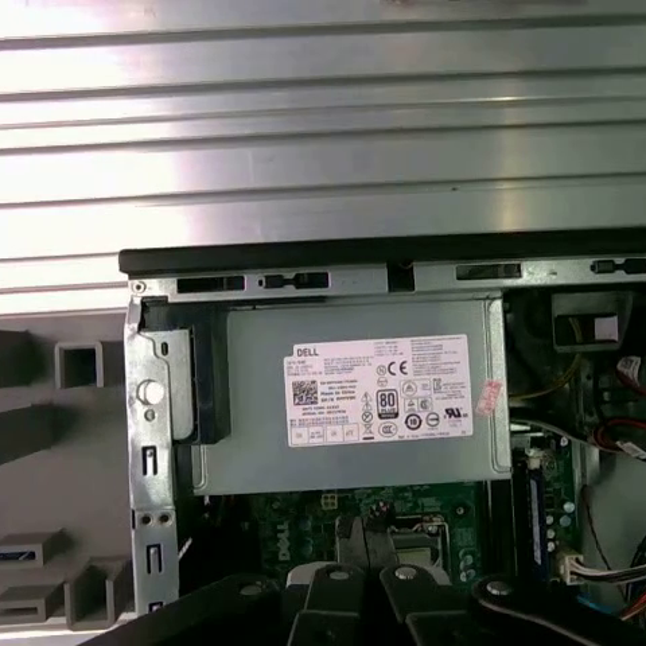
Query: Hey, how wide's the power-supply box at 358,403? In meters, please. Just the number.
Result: 0.075
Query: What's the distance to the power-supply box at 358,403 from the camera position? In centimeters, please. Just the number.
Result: 22.2
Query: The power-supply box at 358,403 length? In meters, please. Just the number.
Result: 0.114
